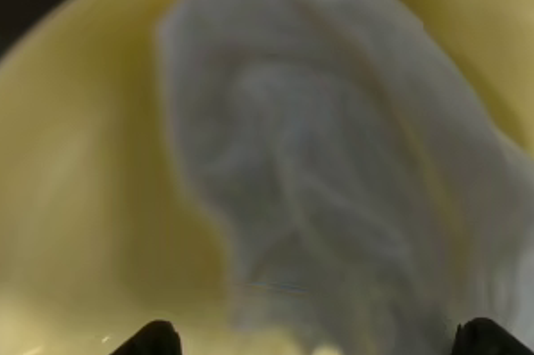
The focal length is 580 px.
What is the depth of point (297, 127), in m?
0.100
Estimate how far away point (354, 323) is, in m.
0.102
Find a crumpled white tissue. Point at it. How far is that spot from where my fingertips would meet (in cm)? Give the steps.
Where the fingertips would meet: at (308, 351), depth: about 9.5 cm
Crumpled white tissue: at (345, 182), depth: about 10.0 cm
Forward = object depth - fingertip depth = 10.0 - 9.5 = 0.5 cm
Right of the fingertips: about 0.6 cm
Down from the fingertips: about -2.8 cm
Distance = sqrt(forward^2 + right^2 + down^2) = sqrt(0.5^2 + 0.6^2 + (-2.8)^2) = 2.9 cm
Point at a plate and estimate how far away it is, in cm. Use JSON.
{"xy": [6, 218], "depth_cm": 10.2}
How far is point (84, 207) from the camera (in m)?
0.107
